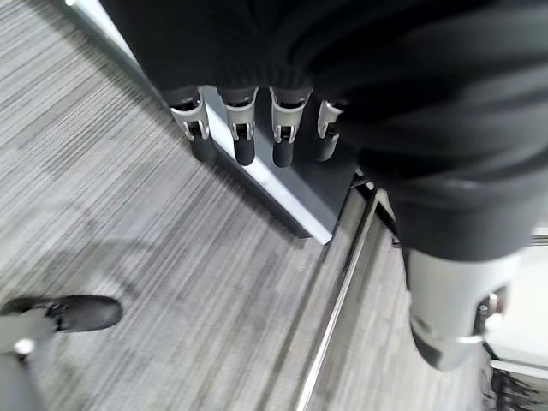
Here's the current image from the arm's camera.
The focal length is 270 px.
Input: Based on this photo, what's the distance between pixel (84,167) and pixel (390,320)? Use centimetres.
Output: 122.4
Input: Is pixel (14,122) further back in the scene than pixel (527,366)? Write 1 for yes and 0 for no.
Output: 0
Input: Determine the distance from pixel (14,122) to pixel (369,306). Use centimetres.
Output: 118.5
